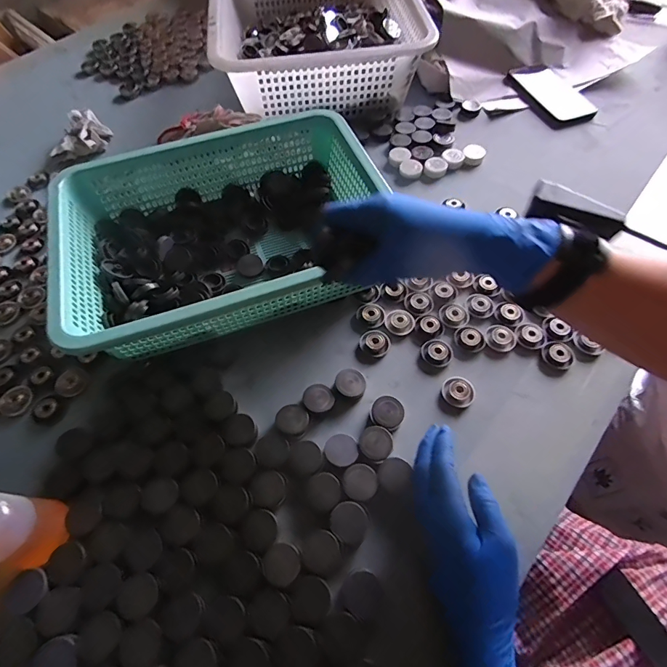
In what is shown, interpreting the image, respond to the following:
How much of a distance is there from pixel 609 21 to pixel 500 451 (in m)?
0.94

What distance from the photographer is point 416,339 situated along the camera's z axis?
47.3cm

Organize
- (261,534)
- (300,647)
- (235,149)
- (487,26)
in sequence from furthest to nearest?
(487,26) > (235,149) > (261,534) > (300,647)

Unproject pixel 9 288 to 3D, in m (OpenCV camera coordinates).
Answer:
(-0.414, -0.057, 0.519)

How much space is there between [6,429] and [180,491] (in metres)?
0.21

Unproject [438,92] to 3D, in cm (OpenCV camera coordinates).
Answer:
(19.1, -43.8, 73.7)

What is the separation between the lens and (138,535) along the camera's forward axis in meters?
0.36

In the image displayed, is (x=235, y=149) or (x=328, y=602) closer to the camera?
(x=328, y=602)

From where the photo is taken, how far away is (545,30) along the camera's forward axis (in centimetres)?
78.3

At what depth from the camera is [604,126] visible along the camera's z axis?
69.5cm

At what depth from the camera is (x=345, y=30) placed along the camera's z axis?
69.3cm

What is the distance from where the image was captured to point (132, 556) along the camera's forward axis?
352 millimetres

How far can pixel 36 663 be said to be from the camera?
0.32 metres

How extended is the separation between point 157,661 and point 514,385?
0.41 meters

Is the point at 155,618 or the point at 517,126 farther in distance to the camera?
the point at 517,126

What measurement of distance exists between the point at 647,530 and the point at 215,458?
87.0cm

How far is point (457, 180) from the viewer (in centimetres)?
62.4

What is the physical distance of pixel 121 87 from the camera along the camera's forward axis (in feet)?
2.56

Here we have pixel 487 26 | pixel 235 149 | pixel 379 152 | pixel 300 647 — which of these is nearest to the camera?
pixel 300 647

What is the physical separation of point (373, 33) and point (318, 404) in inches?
25.66

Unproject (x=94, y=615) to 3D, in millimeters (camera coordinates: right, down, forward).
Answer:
(-196, 232, 333)

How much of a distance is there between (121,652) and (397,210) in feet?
1.32

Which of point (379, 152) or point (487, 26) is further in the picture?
point (487, 26)
